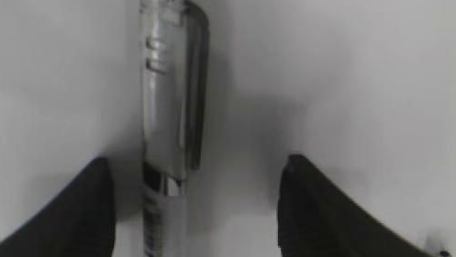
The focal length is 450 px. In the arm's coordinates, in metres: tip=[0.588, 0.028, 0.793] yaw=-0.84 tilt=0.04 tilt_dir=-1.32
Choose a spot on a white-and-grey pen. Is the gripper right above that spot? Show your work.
White-and-grey pen: pixel (174, 26)
Where the gripper would land: (193, 170)
Offset right in the image: about -0.005 m
Offset up in the image: about 0.042 m
Image right, in the arm's axes = (cos(yaw), sin(yaw)) = (cos(-0.84), sin(-0.84)) = (0.667, -0.745)
Image up, in the arm's axes = (-sin(yaw), cos(yaw)) = (0.745, 0.667)
Move = offset right * image right + offset up * image up = -0.005 * (0.667, -0.745) + 0.042 * (0.745, 0.667) = (0.028, 0.032) m
New position = tip + move = (0.588, 0.028) + (0.028, 0.032) = (0.616, 0.060) m
Length of the move = sqrt(0.028^2 + 0.032^2) = 0.043 m
Lined up (within 0.02 m)? 0.043 >= 0.02, so no
